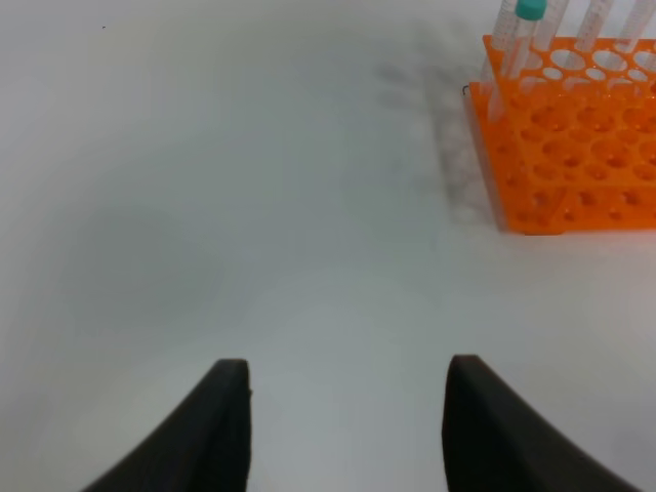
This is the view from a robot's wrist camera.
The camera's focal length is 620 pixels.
> Based on this photo, what's the distance between pixel (501, 243) and the orange rack at pixel (574, 154)? Use mm. Leave out the unit.
71
> How much farther off is pixel (562, 358) than pixel (546, 476)? Use mm. Leave out the unit.
261
> Distance of the orange rack at pixel (574, 154) from the lens? Use mm. Leave out the unit.
392
> What's the distance to pixel (501, 243) from the camera position? Use mm. Leave out the unit.
404
> Answer this for the image: pixel (589, 465) closer to the camera than pixel (399, 215)? Reply YES or NO.
YES
